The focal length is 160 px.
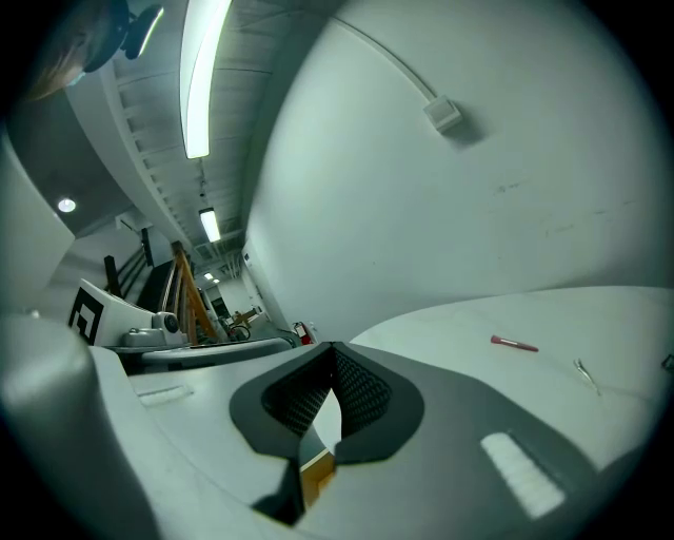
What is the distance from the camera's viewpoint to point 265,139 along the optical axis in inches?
42.85

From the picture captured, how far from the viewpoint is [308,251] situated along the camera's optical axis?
120.3 cm

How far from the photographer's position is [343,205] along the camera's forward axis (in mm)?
763

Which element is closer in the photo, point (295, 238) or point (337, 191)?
point (337, 191)

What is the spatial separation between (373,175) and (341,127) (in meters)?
0.285

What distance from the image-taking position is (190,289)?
79.82 inches

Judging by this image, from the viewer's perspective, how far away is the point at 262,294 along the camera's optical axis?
3.281 meters

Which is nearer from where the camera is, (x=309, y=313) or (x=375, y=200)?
(x=375, y=200)

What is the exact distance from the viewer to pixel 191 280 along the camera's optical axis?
2.070 metres

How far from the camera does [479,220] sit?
0.370 metres

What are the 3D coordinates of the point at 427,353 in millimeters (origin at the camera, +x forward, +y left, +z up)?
(351, -242, -230)

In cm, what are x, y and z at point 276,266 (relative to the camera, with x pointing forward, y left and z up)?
(191.5, 72.0, -0.6)

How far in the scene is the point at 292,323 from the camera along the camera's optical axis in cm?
240.7

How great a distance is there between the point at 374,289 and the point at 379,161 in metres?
0.599

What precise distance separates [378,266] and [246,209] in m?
2.235

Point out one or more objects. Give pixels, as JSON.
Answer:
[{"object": "stick", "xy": [513, 343]}]

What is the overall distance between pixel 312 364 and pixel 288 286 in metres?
1.870

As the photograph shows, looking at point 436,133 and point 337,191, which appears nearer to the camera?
point 436,133
